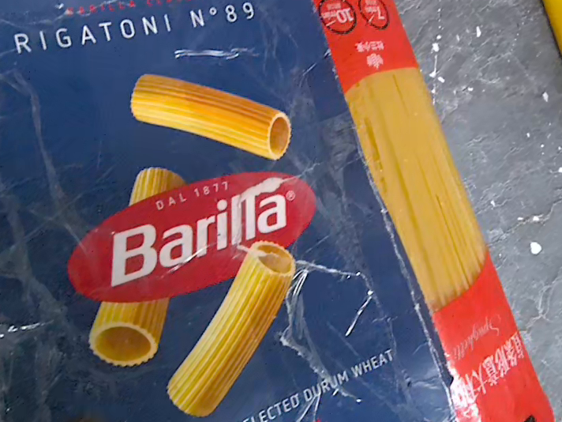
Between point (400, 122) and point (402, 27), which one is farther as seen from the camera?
point (402, 27)

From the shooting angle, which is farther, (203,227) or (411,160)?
(411,160)

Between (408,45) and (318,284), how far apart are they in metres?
0.147

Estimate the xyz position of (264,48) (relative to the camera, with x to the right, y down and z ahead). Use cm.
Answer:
(-0.5, -6.4, 22.0)

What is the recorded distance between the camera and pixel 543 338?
0.972 ft

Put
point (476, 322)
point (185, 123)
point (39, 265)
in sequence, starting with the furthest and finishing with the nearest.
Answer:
point (476, 322)
point (185, 123)
point (39, 265)

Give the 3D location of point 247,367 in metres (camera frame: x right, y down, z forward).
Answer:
(-0.010, 0.051, 0.199)

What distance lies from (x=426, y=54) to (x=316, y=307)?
0.587ft

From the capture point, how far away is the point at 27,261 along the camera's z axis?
18.7 centimetres

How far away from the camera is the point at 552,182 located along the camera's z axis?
0.317 m

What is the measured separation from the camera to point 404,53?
276 millimetres

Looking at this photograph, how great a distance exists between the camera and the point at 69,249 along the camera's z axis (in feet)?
0.628

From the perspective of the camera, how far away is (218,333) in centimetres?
19.9

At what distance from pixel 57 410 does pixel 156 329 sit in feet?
0.113

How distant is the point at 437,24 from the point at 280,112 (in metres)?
0.159

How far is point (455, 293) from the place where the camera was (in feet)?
0.820

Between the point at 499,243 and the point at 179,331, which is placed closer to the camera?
the point at 179,331

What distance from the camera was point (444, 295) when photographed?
0.247 m

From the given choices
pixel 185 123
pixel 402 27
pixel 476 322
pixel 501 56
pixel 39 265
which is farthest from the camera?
pixel 501 56

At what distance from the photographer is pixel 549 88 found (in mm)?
330

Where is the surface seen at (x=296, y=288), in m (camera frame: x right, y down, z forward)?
(0.008, 0.027, 0.208)

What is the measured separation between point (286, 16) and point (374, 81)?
61 mm

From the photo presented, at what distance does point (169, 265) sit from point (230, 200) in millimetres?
31
